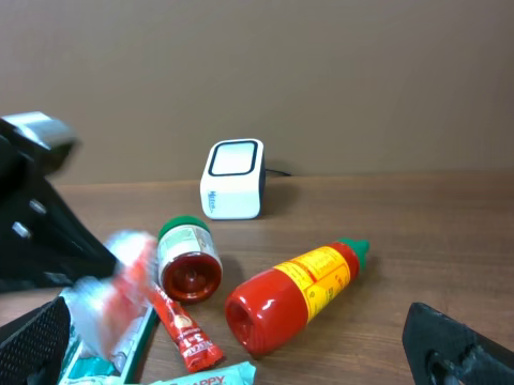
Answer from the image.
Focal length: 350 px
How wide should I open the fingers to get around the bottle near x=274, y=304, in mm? 50 millimetres
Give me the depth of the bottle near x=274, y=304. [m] 0.276 metres
